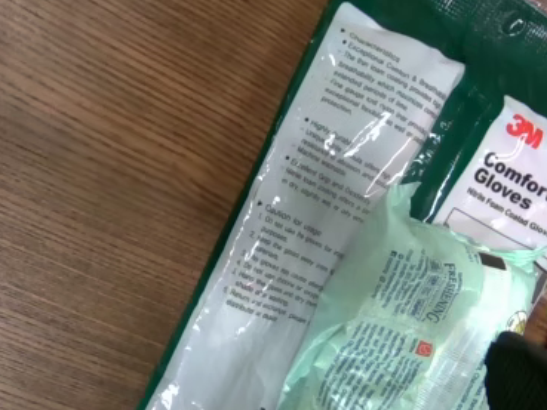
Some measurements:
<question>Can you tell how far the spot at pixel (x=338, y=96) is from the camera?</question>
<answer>17.7 centimetres</answer>
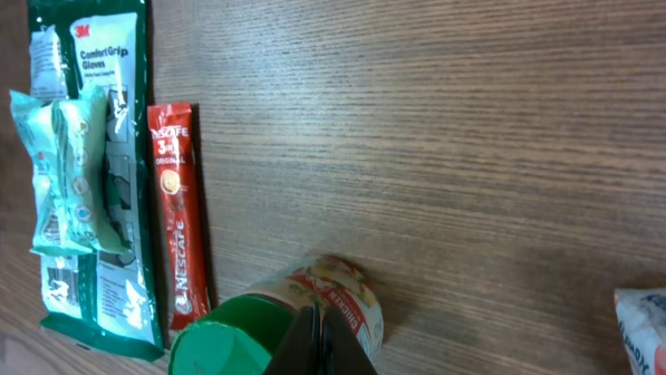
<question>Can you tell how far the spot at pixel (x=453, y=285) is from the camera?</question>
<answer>17.2 centimetres</answer>
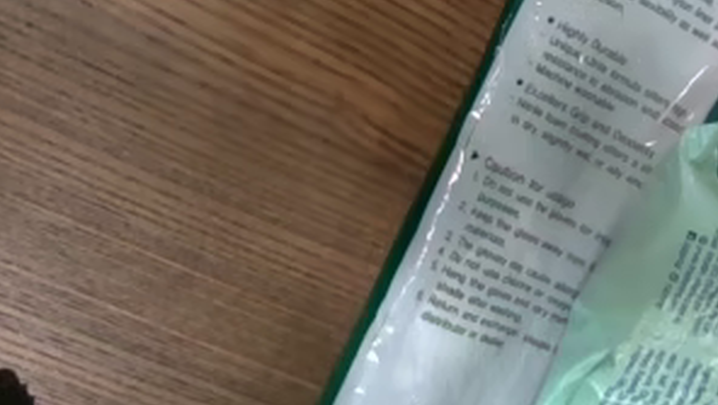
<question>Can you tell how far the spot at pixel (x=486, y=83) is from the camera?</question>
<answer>17.8 centimetres</answer>
